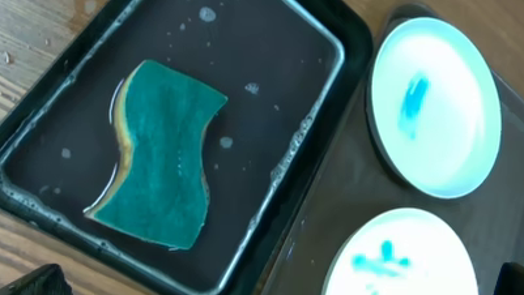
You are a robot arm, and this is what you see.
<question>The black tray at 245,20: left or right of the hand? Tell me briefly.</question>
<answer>Left, no doubt.</answer>
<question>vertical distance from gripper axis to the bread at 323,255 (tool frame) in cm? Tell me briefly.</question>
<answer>This photo doesn't show any bread.</answer>
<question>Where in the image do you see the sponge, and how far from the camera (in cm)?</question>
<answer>162,155, 27.7 centimeters</answer>
